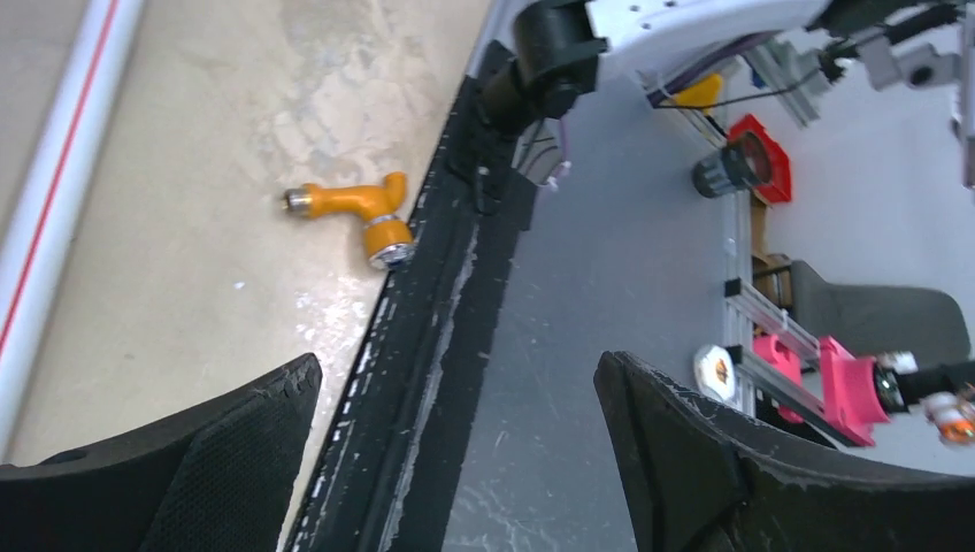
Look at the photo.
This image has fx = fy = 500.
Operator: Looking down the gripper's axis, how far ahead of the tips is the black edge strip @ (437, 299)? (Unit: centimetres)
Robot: 20 cm.
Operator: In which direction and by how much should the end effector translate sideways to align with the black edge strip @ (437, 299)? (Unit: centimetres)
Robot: Left: 4 cm.
